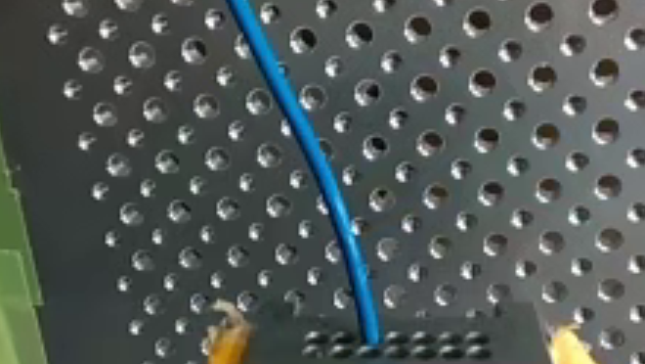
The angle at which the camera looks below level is 65°.
